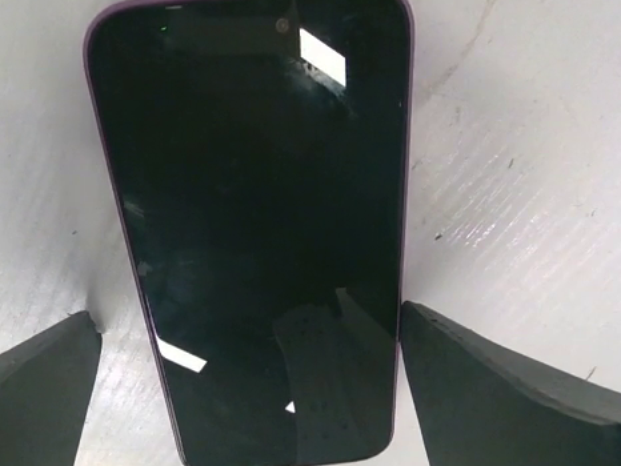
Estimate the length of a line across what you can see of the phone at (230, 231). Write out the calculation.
True span ≈ 7.1 cm
Endpoints: (128, 242), (403, 214)
Span in the image = √((403 - 128)² + (242 - 214)²) = 276 px
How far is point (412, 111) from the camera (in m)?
0.13
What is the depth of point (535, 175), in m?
0.14
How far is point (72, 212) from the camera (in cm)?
13.5
